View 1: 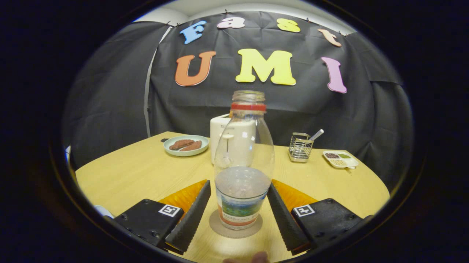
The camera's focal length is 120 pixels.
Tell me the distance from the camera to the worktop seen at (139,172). 0.282 meters
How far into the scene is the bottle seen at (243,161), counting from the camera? 0.100 meters
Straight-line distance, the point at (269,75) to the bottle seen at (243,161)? 0.653 meters
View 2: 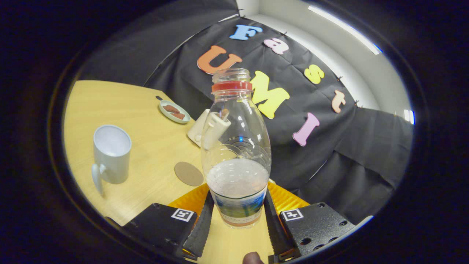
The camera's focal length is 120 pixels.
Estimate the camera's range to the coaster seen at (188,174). 0.347 meters
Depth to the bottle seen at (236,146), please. 0.085 meters
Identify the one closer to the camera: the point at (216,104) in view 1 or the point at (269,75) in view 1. the point at (269,75) in view 1
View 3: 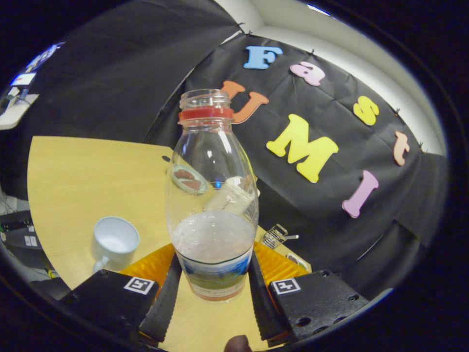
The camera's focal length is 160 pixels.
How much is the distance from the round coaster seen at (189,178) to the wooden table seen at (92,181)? 0.493 meters
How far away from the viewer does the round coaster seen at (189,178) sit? 0.080 meters
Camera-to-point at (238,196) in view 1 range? 0.101 meters
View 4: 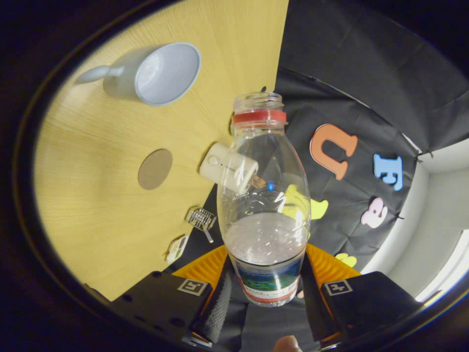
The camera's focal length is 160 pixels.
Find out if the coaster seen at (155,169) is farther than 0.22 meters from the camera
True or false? true
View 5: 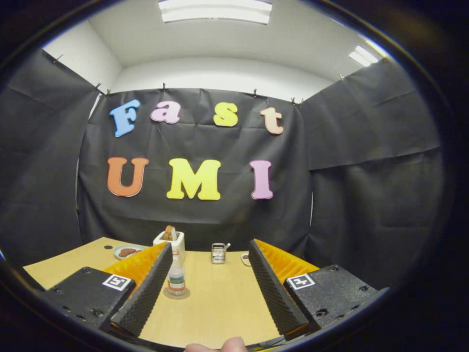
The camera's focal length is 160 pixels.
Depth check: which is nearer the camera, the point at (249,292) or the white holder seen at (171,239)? the point at (249,292)
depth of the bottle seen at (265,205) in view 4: 0.085 meters
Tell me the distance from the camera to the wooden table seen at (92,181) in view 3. 0.352 meters
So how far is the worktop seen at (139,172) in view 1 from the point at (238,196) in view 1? 0.382 meters
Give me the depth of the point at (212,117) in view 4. 0.481 meters
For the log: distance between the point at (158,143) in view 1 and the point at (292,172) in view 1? 0.628 meters
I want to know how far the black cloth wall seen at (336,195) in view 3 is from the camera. 0.743 meters
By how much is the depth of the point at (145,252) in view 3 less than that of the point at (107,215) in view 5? 0.552 meters
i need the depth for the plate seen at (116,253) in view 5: 0.567 meters
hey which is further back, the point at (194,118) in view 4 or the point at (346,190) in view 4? the point at (346,190) in view 4
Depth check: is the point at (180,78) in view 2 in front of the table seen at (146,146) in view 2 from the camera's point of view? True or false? false
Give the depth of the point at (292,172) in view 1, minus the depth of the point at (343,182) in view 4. -0.484 meters
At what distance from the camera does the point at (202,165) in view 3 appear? 0.081 meters
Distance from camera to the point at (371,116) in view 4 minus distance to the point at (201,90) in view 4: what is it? 0.410 meters
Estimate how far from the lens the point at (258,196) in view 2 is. 0.096 meters
